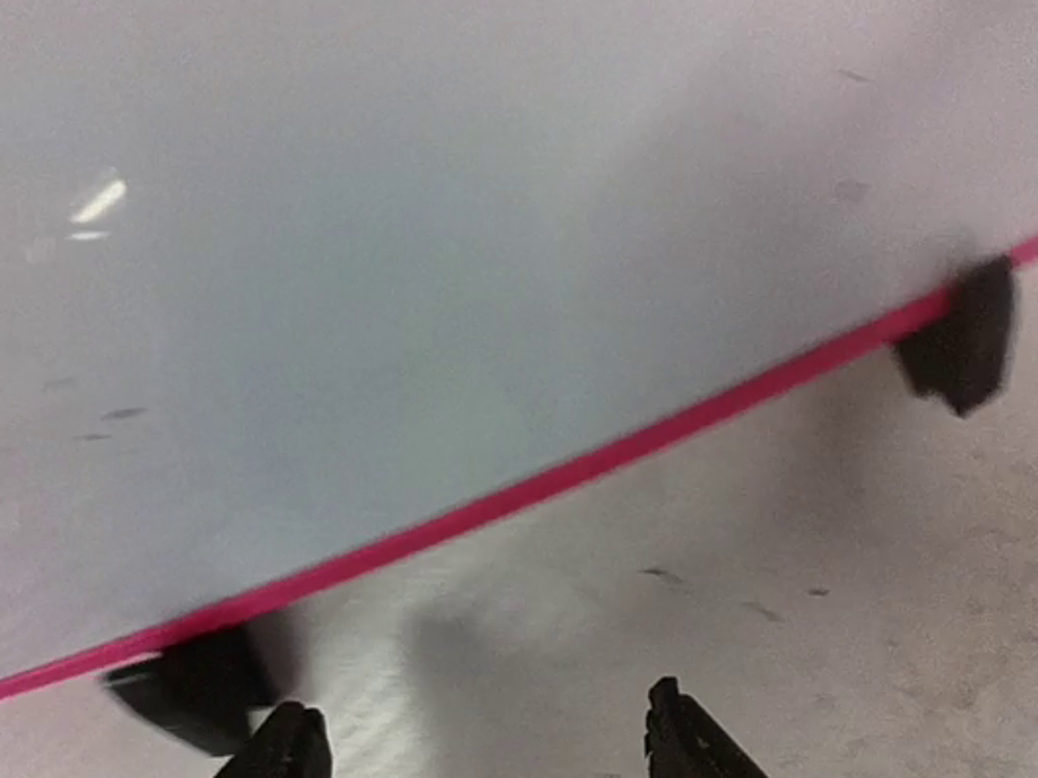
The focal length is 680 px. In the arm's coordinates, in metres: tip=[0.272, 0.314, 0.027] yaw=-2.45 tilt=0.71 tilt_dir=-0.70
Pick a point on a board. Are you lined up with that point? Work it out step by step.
Board: at (302, 247)
Going straight down, the gripper lands at: (516, 691)
Offset right in the image ≈ -0.048 m
Offset up in the image ≈ 0.098 m
Image right, in the arm's axes = (cos(yaw), sin(yaw)) = (cos(-2.45), sin(-2.45)) = (-0.770, -0.638)
Image up, in the arm's axes = (-sin(yaw), cos(yaw)) = (0.638, -0.770)
Move = offset right * image right + offset up * image up = -0.048 * (-0.770, -0.638) + 0.098 * (0.638, -0.770) = (0.099, -0.045) m
Goal = tip + move = (0.272, 0.314) + (0.099, -0.045) = (0.371, 0.269) m
Length of the move = sqrt(0.099^2 + (-0.045)^2) = 0.109 m
Lined up (within 0.02 m)? 0.109 >= 0.02, so no
